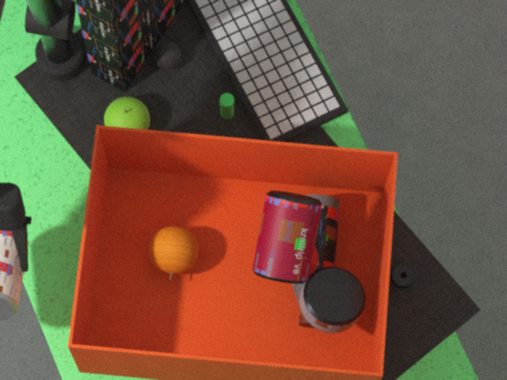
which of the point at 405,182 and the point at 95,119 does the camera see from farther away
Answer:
the point at 405,182
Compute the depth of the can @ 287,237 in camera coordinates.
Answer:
2.04 m
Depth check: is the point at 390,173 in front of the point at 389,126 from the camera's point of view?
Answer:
yep
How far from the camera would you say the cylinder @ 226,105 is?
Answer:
2.24 m
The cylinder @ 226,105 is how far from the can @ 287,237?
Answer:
0.28 m
